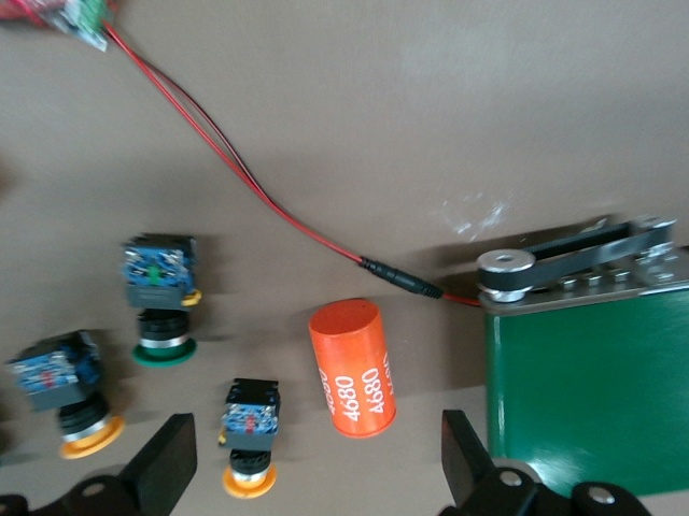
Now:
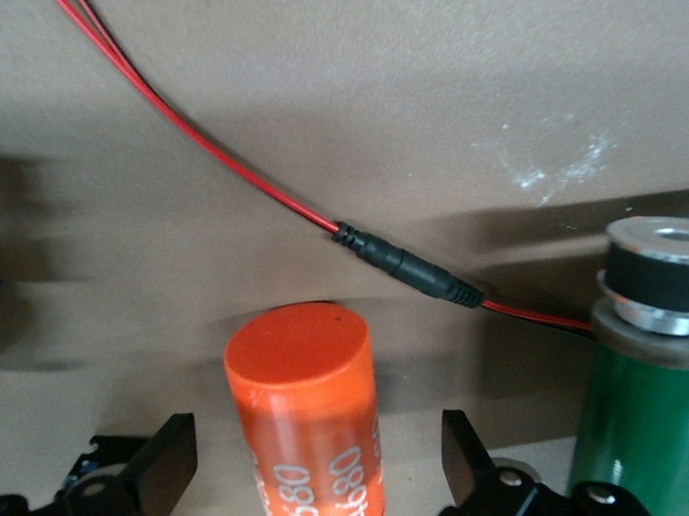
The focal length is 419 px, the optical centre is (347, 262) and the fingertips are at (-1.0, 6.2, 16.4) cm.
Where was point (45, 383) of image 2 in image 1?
[213, 347]
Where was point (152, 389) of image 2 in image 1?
[266, 350]
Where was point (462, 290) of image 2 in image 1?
[430, 289]
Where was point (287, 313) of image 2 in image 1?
[338, 304]
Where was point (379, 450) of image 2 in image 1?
[389, 375]
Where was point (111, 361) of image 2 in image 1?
[246, 335]
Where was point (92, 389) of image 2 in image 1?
[235, 351]
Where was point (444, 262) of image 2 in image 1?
[421, 275]
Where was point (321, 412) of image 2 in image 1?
[356, 348]
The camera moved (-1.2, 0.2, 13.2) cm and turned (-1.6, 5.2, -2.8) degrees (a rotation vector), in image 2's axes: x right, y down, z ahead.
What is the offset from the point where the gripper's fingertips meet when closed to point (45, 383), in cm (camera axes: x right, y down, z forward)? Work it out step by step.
Match in image 1: (213, 347)
Lens distortion: small
Corrected for the turn = (213, 347) rotated by (1.6, -5.2, 2.8) degrees = (167, 330)
Parallax in x = 167 − 45 = 122 px
Pixels from centre = 167 − 347 = -180 px
Depth = (focal length × move right − pixels from centre × move ahead) / parallax = (419 × (-1.2) − (-180) × 13.2) / 122 = (-502.8 − (-2376)) / 122 = 1873.2 / 122 = 15.4 cm
Right of the camera ≈ -11.3 cm
Down from the camera ≈ 4.5 cm
From the fingertips = (right, down, depth) − fingertips = (-11.3, 4.5, 15.4) − (-1.0, 6.2, 16.4) = (-10.3, -1.7, -1.0) cm
Is that point where the fingertips would close? no
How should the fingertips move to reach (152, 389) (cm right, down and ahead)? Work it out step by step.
Match in image 1: (266, 350)
Lens distortion: small
Corrected for the turn = (266, 350) rotated by (1.6, -5.2, 2.8) degrees = (222, 335)
Parallax in x = 222 − 152 = 70 px
Pixels from centre = 222 − 347 = -125 px
Depth = (focal length × move right − pixels from centre × move ahead) / parallax = (419 × (-1.2) − (-125) × 13.2) / 70 = (-502.8 − (-1650)) / 70 = 1147.2 / 70 = 16.4 cm
Right of the camera = (x − centre x) × depth / focal length = (152 − 347) × 16.4 / 419 = -7.6 cm
Down from the camera = (y − centre y) × depth / focal length = (389 − 262) × 16.4 / 419 = 5.0 cm
From the fingertips = (right, down, depth) − fingertips = (-7.6, 5.0, 16.4) − (-1.0, 6.2, 16.4) = (-6.6, -1.2, 0.0) cm
Is that point where the fingertips would close? no
